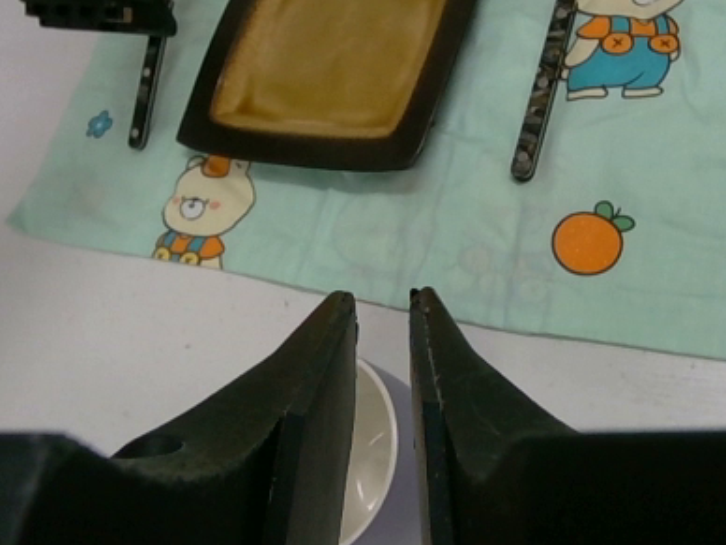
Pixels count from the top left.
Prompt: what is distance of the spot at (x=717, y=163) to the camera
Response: It's about 348mm away.

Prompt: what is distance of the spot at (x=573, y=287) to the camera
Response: It's about 363mm away.

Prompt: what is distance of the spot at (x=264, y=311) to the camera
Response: It's about 450mm away.

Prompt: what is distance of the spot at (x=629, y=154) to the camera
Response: It's about 370mm away.

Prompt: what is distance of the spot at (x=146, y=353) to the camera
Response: It's about 483mm away.

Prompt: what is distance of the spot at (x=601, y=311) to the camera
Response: It's about 352mm away.

